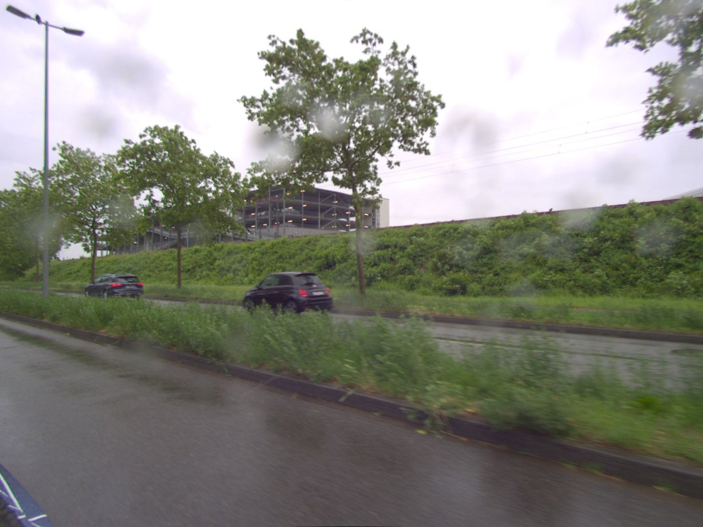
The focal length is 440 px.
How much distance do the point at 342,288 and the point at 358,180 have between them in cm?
570

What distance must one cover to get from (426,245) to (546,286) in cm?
1183

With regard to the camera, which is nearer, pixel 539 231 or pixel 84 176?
pixel 539 231

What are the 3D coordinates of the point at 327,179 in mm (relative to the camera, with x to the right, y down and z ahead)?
(-1152, -3974, 21428)

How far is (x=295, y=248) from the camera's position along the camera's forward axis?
153ft

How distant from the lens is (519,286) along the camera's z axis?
24.9 meters

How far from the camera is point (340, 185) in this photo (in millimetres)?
17714

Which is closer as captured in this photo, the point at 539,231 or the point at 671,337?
the point at 671,337

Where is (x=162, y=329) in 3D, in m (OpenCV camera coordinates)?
(-3.34, 1.13, 7.73)

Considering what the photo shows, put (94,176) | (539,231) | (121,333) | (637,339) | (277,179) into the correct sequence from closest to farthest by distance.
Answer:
(121,333) → (637,339) → (277,179) → (539,231) → (94,176)

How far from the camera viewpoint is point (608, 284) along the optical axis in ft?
74.7

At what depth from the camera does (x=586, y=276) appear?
73.7ft

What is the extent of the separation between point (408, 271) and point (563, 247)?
1015 cm

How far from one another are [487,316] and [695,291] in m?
13.4

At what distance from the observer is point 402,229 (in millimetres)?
40533

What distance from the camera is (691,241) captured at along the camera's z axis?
2284 centimetres

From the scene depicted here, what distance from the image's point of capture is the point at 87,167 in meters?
35.2

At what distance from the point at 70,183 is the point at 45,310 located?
1048 inches

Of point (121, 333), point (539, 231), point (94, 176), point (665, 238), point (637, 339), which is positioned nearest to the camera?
point (121, 333)

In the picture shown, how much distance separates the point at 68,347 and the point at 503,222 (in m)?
27.8

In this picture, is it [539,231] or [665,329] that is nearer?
[665,329]

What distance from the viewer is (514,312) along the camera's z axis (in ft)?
40.1

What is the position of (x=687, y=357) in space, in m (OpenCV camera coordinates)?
(7.37, 2.00, 9.64)
